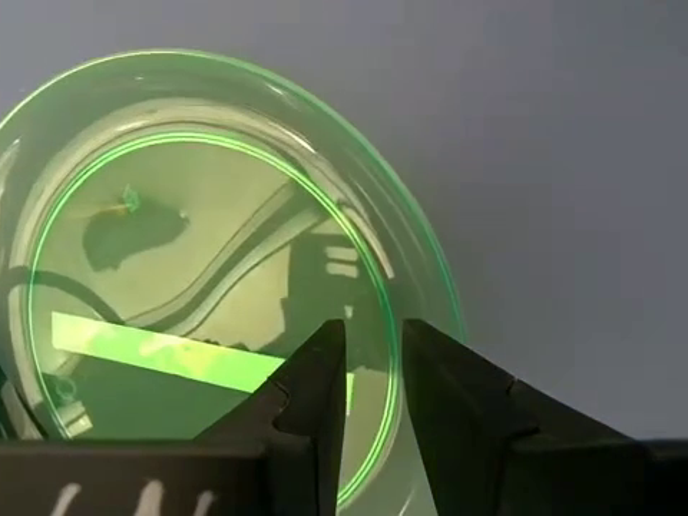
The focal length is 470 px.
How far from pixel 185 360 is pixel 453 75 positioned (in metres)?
0.107

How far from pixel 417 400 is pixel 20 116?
141 millimetres

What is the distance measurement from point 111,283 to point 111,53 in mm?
66

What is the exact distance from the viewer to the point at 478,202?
0.112 meters

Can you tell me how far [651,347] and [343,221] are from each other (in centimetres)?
7.9

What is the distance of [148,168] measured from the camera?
0.130 meters

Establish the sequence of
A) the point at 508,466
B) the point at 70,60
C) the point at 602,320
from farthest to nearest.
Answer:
the point at 70,60 → the point at 602,320 → the point at 508,466

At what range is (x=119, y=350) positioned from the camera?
0.467 ft

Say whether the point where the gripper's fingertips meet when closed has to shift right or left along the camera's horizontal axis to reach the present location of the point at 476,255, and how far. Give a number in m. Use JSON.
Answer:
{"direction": "right", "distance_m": 0.026}

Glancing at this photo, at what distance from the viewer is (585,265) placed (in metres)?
0.109

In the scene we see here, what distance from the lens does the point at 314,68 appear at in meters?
0.115

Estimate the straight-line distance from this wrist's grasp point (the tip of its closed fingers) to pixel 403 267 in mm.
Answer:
22

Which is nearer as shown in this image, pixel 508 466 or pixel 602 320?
pixel 508 466

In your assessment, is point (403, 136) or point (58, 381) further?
point (58, 381)

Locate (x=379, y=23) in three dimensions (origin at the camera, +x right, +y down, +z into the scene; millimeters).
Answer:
(8, -55, 109)

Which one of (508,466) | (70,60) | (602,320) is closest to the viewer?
(508,466)

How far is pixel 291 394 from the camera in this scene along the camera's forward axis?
0.217 feet

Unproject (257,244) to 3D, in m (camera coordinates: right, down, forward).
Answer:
(-0.024, -0.004, 0.127)

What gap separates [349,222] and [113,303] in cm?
7.9

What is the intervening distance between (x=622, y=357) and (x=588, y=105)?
5.9cm

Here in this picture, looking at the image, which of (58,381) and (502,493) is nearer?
(502,493)

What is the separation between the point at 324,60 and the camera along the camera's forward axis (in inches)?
4.48

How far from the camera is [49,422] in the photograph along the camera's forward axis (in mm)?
154

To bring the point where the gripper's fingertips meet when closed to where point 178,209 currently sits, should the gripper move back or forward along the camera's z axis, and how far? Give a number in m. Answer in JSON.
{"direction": "forward", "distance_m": 0.021}

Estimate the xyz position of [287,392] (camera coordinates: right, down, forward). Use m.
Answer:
(-0.008, 0.020, 0.067)

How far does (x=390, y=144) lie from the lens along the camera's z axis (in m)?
0.114

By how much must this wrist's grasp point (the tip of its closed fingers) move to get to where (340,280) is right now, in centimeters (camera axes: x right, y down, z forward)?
(-0.7, -1.4, 1.3)
